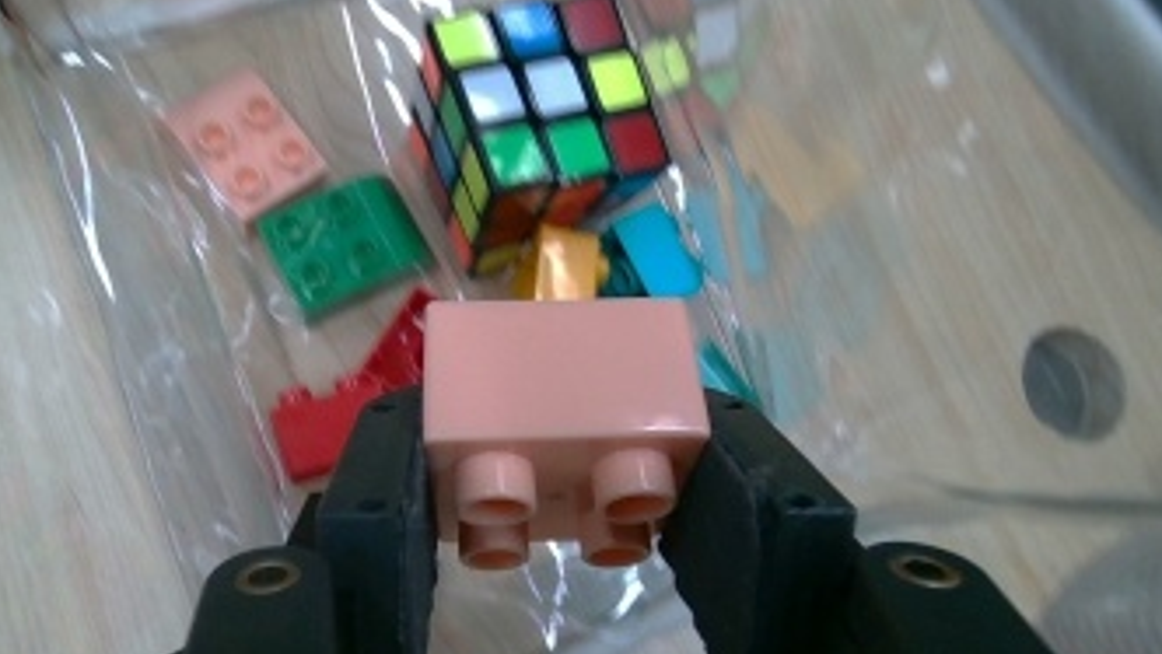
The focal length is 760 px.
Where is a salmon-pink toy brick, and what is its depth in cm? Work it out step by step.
Location: (565, 403)
Endpoints: (425, 435), (708, 435)
Size in pixels = 708 - 425 = 283 px
True size ~ 3.2 cm
Depth = focal length * true size / size in pixels = 760 * 3.2 / 283 = 8.6 cm
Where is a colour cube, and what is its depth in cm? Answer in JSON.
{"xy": [537, 141], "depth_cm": 20.3}
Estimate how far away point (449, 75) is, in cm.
20.3
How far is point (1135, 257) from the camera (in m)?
0.32
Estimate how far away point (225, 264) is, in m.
0.24
